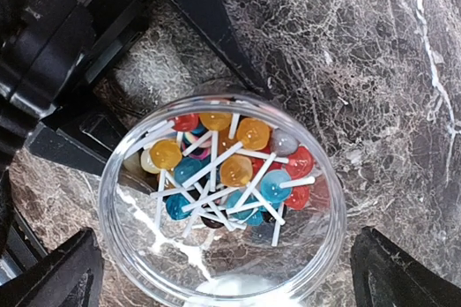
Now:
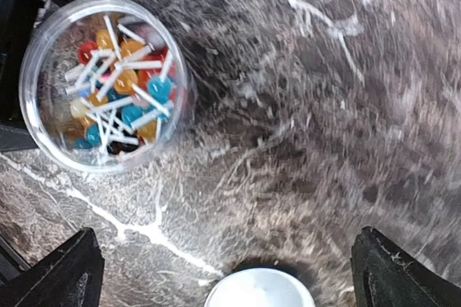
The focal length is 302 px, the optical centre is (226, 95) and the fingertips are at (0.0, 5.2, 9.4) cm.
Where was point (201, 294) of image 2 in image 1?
out of view
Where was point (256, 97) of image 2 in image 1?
[359, 167]
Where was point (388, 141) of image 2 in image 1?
[434, 240]
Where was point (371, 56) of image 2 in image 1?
out of view
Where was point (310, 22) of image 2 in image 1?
[439, 108]
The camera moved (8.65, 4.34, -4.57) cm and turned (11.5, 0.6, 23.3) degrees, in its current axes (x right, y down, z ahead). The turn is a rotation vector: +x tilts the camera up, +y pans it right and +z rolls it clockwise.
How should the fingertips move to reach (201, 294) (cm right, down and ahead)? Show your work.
Match in image 1: out of view, so can't triangulate
Estimated depth ~ 20.9 cm
Right of the camera ~ -2.0 cm
Down from the camera ~ 16.1 cm
From the fingertips = (right, down, depth) - fingertips = (-2.0, 16.1, 20.9) - (0.0, 5.2, 9.4) = (-2.0, 10.9, 11.5) cm
Would closing now pinch that exact spot? no
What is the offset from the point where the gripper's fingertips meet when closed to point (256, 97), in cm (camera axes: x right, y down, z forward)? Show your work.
Match in image 1: (359, 167)
Lens distortion: too large to triangulate
Estimated depth ~ 22.7 cm
Right of the camera = (x - centre x) * depth / focal length = (256 - 226) * 22.7 / 302 = 2.3 cm
Down from the camera = (y - centre y) * depth / focal length = (97 - 95) * 22.7 / 302 = 0.2 cm
From the fingertips = (right, down, depth) - fingertips = (2.3, 0.2, 22.7) - (0.0, 5.2, 9.4) = (2.3, -5.0, 13.3) cm
Would closing now pinch that exact spot? no
